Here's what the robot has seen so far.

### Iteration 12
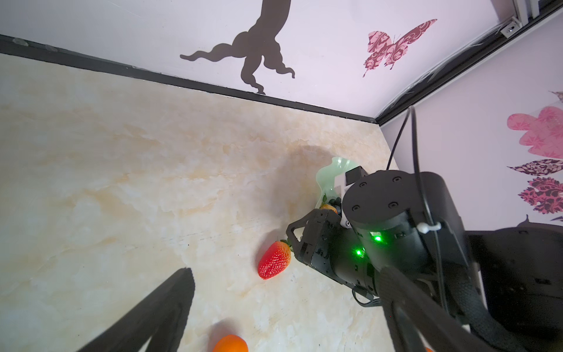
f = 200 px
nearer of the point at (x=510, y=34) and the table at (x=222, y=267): table at (x=222, y=267)
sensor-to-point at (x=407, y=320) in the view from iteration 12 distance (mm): 76

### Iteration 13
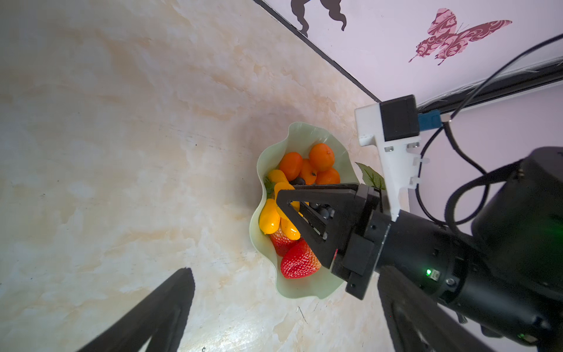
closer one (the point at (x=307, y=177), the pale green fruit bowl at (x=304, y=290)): pale green fruit bowl at (x=304, y=290)
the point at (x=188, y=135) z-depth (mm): 238
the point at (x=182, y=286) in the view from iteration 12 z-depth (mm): 88
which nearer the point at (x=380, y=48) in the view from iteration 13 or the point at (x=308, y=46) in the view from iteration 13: point at (x=308, y=46) in the view from iteration 13
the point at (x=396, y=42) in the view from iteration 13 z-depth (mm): 486
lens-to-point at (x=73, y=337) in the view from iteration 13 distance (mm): 159
